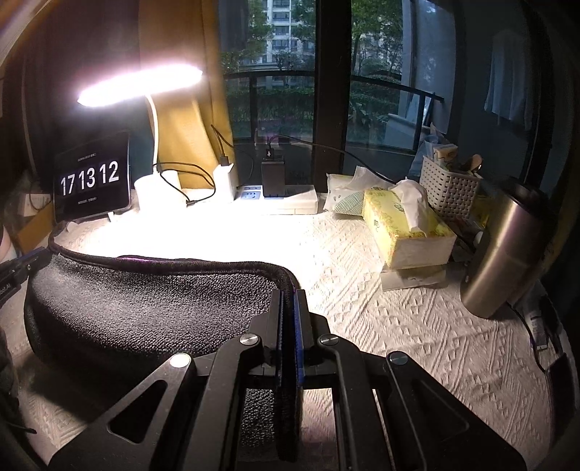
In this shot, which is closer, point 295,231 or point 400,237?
point 400,237

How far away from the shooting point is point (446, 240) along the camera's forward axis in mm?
223

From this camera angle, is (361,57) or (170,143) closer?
(170,143)

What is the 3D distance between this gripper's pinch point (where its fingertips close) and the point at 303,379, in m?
0.066

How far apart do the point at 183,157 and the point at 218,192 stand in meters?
0.120

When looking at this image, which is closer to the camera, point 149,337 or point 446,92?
point 149,337

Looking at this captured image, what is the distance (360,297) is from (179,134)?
0.406 m

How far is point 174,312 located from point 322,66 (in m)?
0.508

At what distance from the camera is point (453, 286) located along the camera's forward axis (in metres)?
0.244

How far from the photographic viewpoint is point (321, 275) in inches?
10.90

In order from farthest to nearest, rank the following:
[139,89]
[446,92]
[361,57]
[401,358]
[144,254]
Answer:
1. [361,57]
2. [446,92]
3. [144,254]
4. [139,89]
5. [401,358]

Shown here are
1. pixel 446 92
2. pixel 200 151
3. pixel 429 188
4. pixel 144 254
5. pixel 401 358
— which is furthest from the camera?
pixel 446 92

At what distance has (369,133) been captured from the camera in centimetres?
227.7

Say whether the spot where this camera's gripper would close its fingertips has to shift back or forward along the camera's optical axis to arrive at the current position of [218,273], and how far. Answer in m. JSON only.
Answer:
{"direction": "forward", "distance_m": 0.023}

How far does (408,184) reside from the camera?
0.877ft

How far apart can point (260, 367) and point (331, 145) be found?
1.637 feet

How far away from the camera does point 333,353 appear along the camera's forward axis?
7.2 cm

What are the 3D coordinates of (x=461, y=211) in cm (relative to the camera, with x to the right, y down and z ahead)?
(31.8, -4.5, 31.8)

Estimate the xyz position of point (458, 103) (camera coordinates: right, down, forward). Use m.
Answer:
(1.545, -1.210, 1.307)

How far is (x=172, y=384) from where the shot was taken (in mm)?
51

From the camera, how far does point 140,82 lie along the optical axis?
0.168 metres

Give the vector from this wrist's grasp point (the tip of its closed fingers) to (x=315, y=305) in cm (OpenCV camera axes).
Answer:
(3.0, 4.1, 11.1)

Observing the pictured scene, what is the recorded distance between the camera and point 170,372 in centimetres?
5.6

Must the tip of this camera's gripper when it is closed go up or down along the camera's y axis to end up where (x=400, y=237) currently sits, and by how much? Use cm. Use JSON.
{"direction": "up", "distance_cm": 3.5}

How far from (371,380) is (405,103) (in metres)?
2.686

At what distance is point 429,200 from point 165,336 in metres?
0.430

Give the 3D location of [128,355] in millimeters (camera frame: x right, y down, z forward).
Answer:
(-112, 83, 110)
